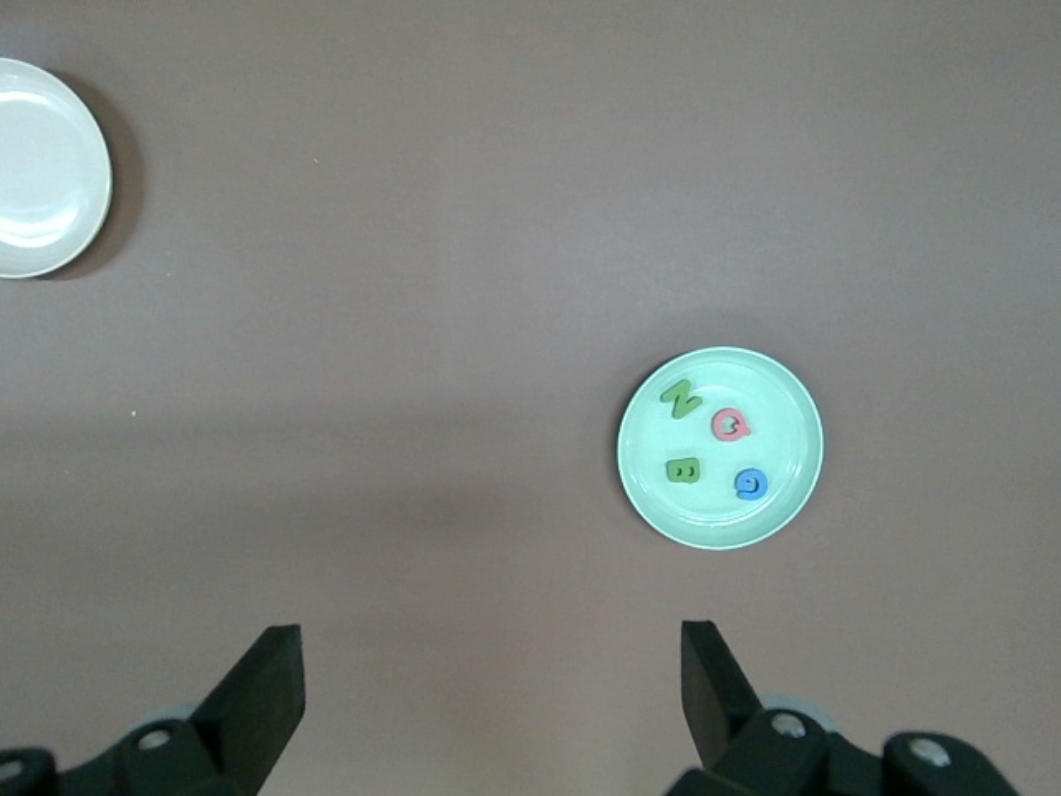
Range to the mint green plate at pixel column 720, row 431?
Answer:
Its depth is about 0.633 m.
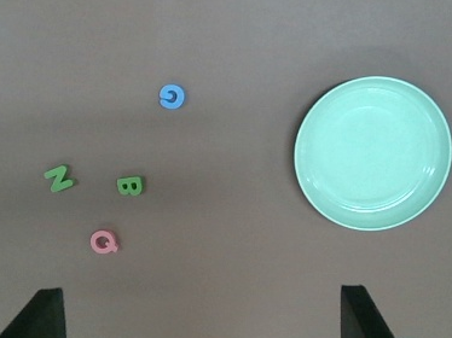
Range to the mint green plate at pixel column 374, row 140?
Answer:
Its depth is about 0.601 m.
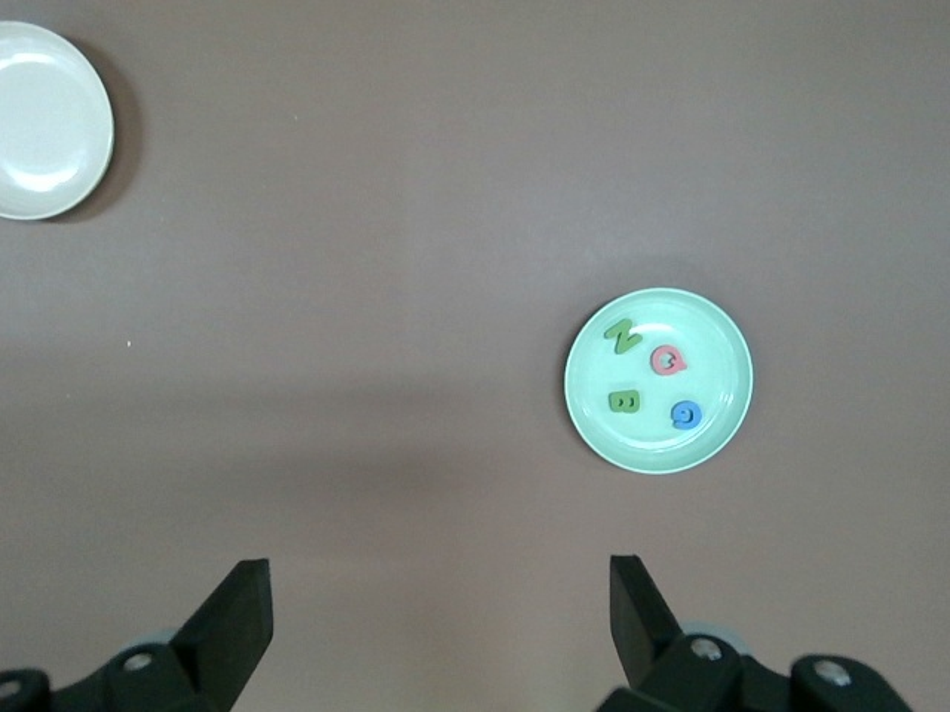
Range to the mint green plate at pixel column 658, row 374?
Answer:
Its depth is about 0.623 m.
